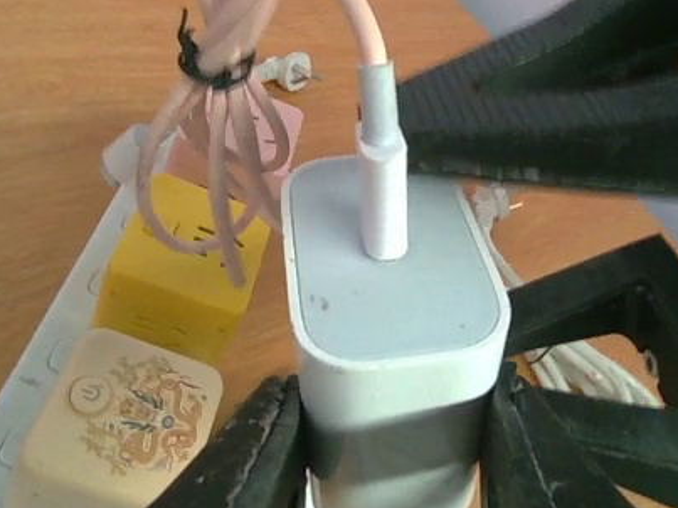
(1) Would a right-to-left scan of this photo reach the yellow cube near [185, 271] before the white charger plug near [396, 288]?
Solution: No
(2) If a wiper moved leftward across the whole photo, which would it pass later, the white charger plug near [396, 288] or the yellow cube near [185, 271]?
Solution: The yellow cube
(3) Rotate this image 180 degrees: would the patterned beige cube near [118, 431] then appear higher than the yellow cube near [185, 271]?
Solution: Yes
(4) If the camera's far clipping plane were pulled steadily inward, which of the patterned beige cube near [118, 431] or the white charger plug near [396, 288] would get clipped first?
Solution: The patterned beige cube
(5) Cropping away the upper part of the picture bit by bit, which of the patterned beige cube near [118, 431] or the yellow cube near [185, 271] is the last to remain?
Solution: The patterned beige cube
